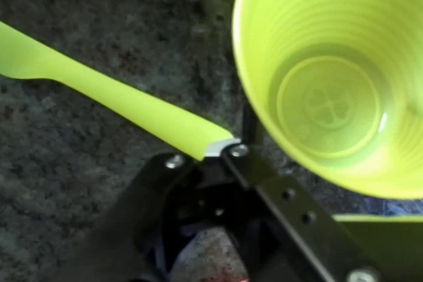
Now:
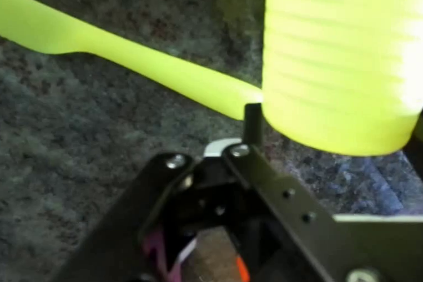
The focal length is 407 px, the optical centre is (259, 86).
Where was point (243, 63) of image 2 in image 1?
[213, 104]
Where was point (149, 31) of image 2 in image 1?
[117, 64]
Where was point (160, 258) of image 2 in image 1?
on the gripper
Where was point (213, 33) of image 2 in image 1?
[183, 70]
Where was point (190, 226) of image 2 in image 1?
on the gripper
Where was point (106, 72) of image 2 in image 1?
[72, 102]
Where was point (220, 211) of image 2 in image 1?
on the gripper
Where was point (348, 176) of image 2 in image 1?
hidden
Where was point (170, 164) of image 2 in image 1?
on the gripper
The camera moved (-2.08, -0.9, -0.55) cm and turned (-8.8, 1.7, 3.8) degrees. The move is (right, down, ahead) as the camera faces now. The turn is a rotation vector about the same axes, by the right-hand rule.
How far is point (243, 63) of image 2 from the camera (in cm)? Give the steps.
Same point in image 1: (213, 104)
Lens distortion: small
Corrected for the turn = (213, 104) rotated by (8.8, -1.7, -3.8) degrees = (200, 45)
Shift in x = 200 − 243 = -43 px
Pixels from centre = 200 − 259 = -59 px
Depth = (focal length × move right − pixels from centre × move ahead) ÷ shift = (407 × (-2.08) − (-59) × (-0.55)) ÷ (-43) = (-846.56 − 32.45) ÷ (-43) = -879.01 ÷ (-43) = 20.4 cm
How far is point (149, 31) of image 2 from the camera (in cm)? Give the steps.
Same point in image 1: (117, 64)
Lens distortion: small
Corrected for the turn = (117, 64) rotated by (8.8, -1.7, -3.8) degrees = (97, 10)
Shift in x = 97 − 149 = -52 px
Pixels from centre = 97 − 259 = -162 px
Depth = (focal length × move right − pixels from centre × move ahead) ÷ shift = (407 × (-2.08) − (-162) × (-0.55)) ÷ (-52) = (-846.56 − 89.1) ÷ (-52) = -935.66 ÷ (-52) = 18.0 cm
